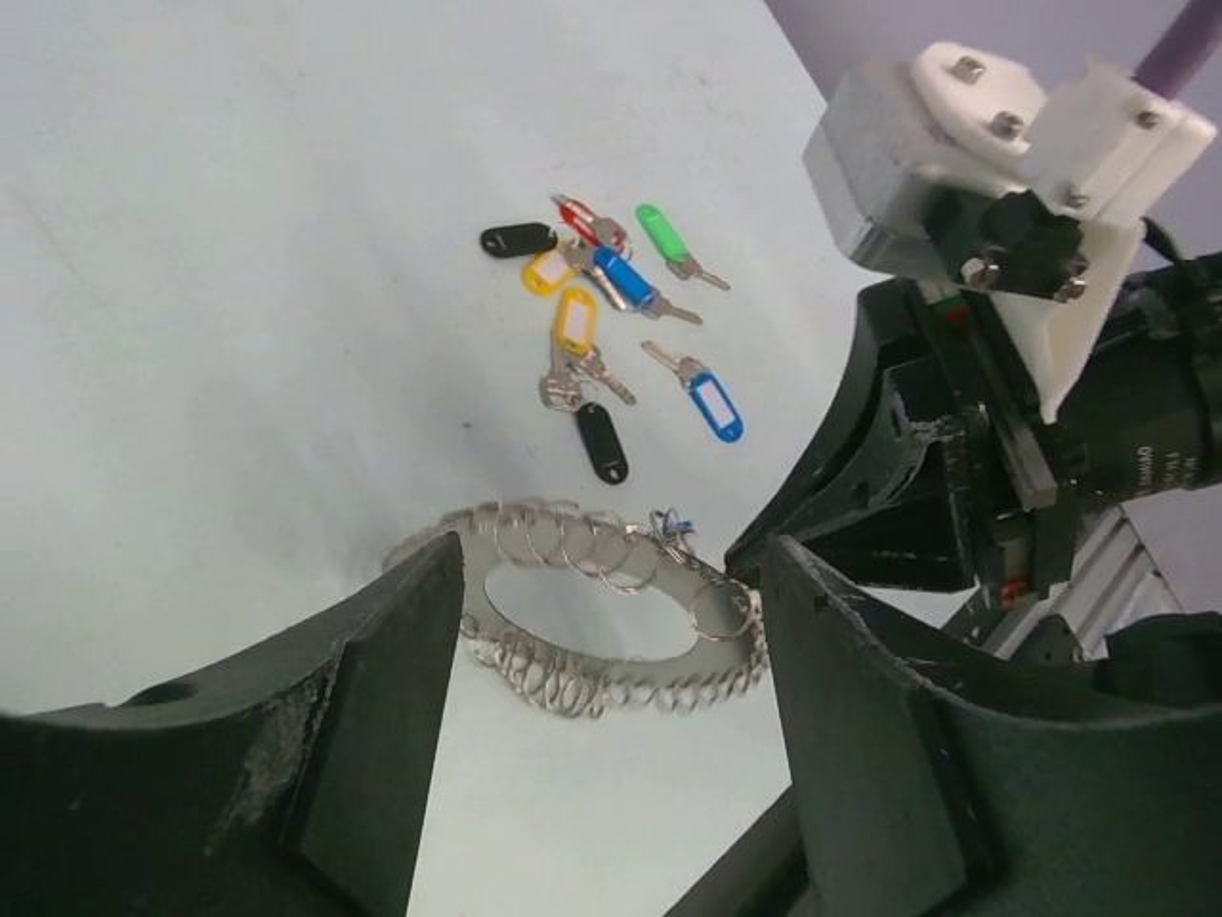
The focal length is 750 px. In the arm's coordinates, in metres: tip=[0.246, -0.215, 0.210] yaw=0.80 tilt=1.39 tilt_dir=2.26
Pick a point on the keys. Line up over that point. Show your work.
Keys: pixel (575, 321)
Where the gripper would land: (362, 704)
Error right in the picture ≈ 0.087 m
Error up in the picture ≈ 0.223 m
Picture right, in the arm's axes = (cos(yaw), sin(yaw)) = (cos(0.80), sin(0.80)) = (0.697, 0.717)
Picture up, in the arm's axes = (-sin(yaw), cos(yaw)) = (-0.717, 0.697)
Move = error right × picture right + error up × picture up = 0.087 × (0.697, 0.717) + 0.223 × (-0.717, 0.697) = (-0.099, 0.218) m
New position = tip + move = (0.246, -0.215) + (-0.099, 0.218) = (0.147, 0.003) m
Distance to move = √((-0.099)² + 0.218²) = 0.239 m
Already lined up (within 0.02 m)? 0.239 ≥ 0.02, so no
